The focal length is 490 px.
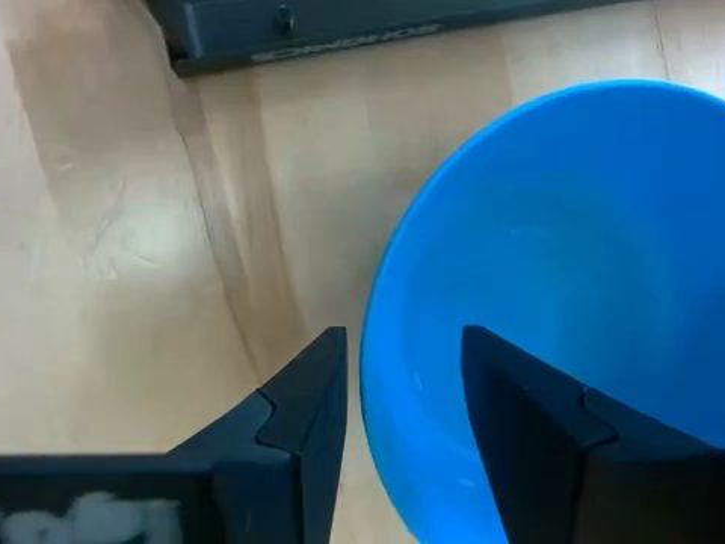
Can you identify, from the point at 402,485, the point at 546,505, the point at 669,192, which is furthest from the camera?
the point at 669,192

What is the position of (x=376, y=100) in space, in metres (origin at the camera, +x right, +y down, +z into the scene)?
(0.004, -0.049, 0.139)

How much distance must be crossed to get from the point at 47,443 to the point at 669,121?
17.7cm

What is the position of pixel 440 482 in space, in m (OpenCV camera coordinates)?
(0.020, 0.053, 0.123)

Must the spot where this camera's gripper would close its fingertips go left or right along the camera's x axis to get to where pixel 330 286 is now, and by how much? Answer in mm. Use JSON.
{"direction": "left", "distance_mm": 21}

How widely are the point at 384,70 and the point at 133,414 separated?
0.12 m

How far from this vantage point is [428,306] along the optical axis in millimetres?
142

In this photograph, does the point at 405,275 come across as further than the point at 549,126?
Yes

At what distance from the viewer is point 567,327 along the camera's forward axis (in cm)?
14.9

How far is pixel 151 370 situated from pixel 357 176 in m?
0.08

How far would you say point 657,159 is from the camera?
121 mm

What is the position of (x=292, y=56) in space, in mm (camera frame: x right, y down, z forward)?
(-19, -59, 133)

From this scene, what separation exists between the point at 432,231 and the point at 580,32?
0.08 m

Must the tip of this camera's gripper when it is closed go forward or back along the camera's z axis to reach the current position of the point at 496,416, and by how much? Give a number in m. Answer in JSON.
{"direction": "back", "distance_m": 0.023}

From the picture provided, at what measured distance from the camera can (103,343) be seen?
0.13 metres

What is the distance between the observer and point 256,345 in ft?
0.46

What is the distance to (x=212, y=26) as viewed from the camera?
0.13 m

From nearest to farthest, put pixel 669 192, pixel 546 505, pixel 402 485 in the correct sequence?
pixel 546 505 → pixel 402 485 → pixel 669 192

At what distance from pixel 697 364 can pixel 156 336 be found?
0.504ft

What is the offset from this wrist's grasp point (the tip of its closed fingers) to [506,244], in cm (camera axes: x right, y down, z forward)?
(3.0, -2.6, 3.3)

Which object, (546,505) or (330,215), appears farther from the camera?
(330,215)

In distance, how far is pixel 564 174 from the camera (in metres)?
0.13

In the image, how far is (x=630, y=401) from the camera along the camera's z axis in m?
0.15

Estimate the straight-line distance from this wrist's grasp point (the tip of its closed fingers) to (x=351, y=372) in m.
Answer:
0.04

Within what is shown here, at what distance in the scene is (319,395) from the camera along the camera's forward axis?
0.239 ft
